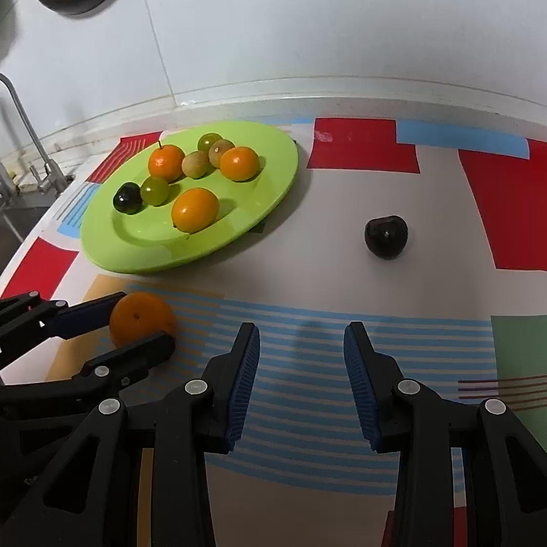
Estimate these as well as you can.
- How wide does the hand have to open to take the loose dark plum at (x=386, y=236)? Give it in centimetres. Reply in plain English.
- The true width of the loose dark plum at (x=386, y=236) is 2.8 cm.
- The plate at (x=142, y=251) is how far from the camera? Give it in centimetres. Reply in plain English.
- The camera is separated from the plate at (x=142, y=251) by 20.8 cm.
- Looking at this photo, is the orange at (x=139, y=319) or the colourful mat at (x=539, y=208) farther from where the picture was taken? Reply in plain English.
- Between the orange at (x=139, y=319) and the colourful mat at (x=539, y=208), the one lying at greater depth is the colourful mat.
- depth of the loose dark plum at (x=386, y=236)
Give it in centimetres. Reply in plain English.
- The camera sees the loose dark plum at (x=386, y=236) at a depth of 17.9 cm.
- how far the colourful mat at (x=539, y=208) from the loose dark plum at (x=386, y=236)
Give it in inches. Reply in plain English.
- The direct distance between the colourful mat at (x=539, y=208) and the loose dark plum at (x=386, y=236) works out to 6.6 in.
